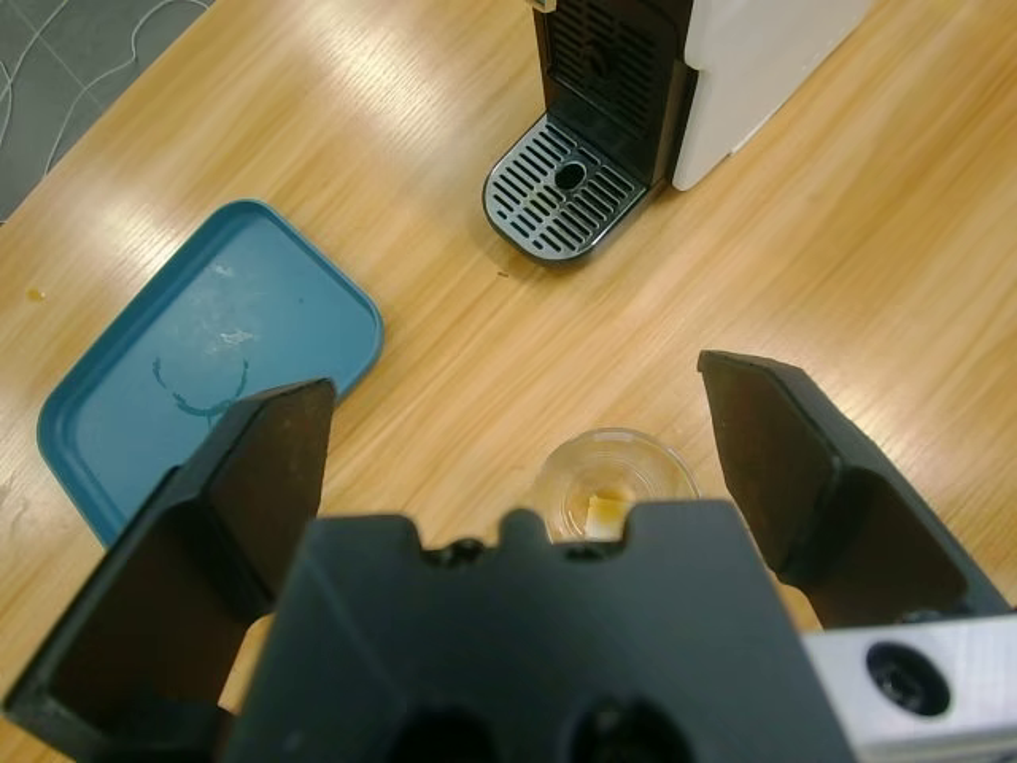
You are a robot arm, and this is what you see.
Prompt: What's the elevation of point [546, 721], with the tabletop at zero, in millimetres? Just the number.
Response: 242

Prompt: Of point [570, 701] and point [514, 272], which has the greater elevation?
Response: point [570, 701]

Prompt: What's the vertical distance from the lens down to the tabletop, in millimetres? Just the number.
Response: 285

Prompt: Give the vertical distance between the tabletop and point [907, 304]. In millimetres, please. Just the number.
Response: 0

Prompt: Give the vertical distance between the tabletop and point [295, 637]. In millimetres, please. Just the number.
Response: 240

